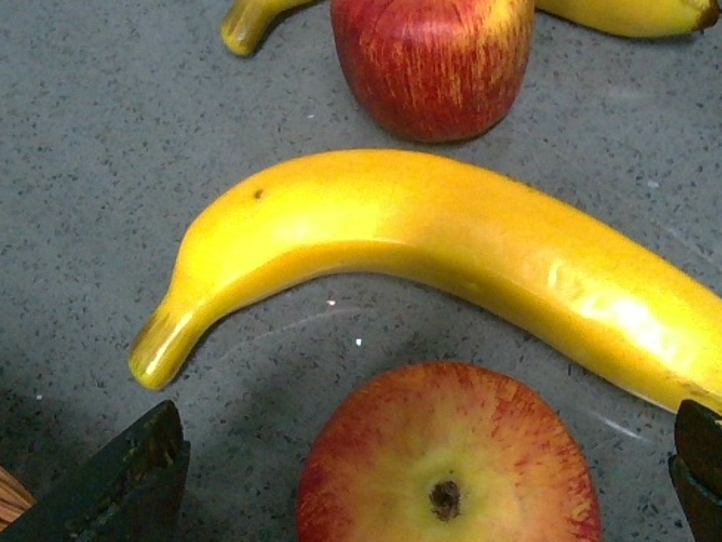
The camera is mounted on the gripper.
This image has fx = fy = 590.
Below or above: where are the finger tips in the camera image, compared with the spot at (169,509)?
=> above
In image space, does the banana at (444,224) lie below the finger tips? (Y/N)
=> N
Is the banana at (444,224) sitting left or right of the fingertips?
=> right
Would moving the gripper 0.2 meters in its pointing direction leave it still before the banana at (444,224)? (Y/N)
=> N
